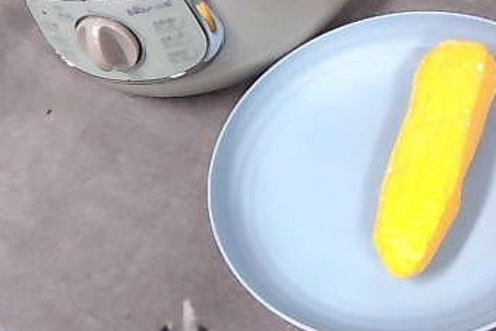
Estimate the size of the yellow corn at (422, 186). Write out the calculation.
Physical size ≈ 13.0 cm
Edge pixels: (394, 275), (468, 42)
Apparent size = √((468 - 394)² + (275 - 42)²) = 244 px
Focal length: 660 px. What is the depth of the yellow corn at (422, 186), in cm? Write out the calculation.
Depth = focal length · physical size / apparent size = 660 · 13.0 / 244 = 35.2 cm
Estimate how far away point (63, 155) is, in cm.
46.9
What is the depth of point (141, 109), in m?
0.463
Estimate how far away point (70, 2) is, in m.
0.363
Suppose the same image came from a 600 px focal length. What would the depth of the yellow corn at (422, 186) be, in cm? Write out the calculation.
Depth = focal length · physical size / apparent size = 600 · 13.0 / 244 = 32.0 cm
